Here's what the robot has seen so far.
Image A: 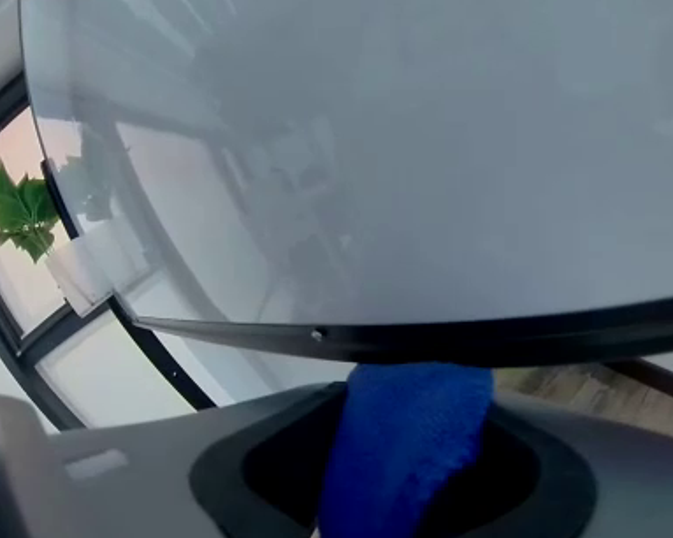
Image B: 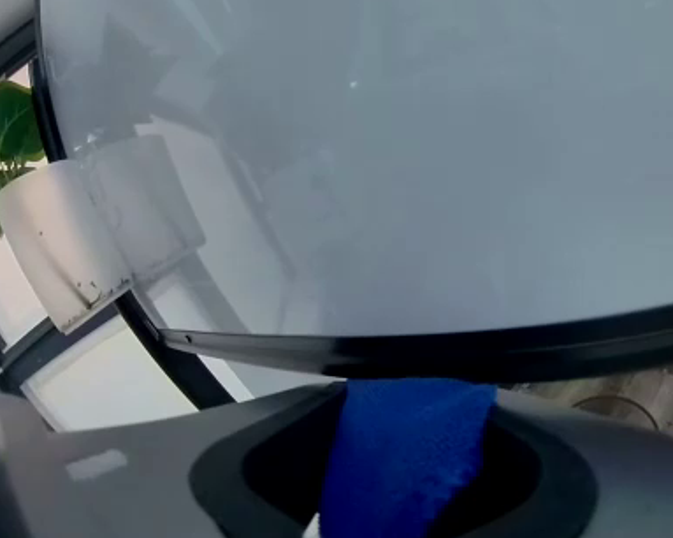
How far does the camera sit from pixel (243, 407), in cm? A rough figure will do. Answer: 8 cm.
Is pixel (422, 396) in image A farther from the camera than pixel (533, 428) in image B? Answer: Yes.
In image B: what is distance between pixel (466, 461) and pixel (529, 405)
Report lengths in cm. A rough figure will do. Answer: 3 cm.
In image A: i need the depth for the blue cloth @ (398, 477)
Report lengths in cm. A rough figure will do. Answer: 7 cm.
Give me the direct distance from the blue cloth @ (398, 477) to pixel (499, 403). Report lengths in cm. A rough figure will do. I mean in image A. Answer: 4 cm.
